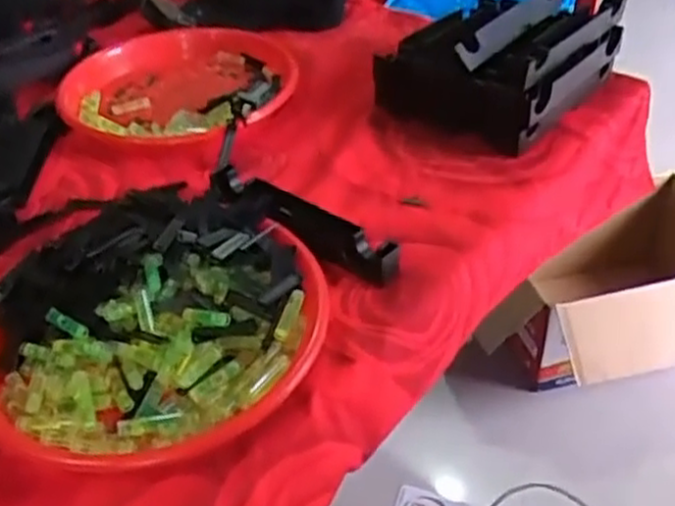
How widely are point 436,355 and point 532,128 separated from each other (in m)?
0.275

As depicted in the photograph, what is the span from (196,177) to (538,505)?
534 millimetres

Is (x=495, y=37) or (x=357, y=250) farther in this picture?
(x=495, y=37)

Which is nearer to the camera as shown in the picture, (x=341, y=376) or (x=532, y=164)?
(x=341, y=376)

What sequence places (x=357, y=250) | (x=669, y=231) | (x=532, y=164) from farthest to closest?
(x=669, y=231) > (x=532, y=164) > (x=357, y=250)

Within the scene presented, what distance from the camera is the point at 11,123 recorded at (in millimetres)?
757

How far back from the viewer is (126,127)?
2.503 feet

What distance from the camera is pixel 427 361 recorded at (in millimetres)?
582

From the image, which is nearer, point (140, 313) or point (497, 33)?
point (140, 313)

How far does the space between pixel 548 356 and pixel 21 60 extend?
0.825 m

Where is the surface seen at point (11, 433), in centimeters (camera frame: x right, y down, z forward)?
(-20.5, 11.4, 47.4)

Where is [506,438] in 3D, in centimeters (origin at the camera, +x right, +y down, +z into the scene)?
(25.0, 27.5, 112.8)

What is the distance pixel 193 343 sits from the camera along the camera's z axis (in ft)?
1.722

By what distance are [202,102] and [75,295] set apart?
0.351 metres

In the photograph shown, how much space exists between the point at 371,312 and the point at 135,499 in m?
0.218

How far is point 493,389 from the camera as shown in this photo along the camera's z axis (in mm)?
1147

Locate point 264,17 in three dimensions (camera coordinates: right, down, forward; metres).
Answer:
(-0.098, -0.317, 1.008)

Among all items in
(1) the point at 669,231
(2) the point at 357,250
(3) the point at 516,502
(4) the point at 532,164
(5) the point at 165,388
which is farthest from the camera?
(1) the point at 669,231

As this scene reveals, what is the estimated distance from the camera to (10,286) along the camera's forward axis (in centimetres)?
56.6

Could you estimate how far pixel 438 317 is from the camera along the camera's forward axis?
58.8cm

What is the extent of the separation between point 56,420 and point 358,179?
346 mm

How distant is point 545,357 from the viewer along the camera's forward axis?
3.747 ft

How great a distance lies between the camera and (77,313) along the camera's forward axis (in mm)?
542
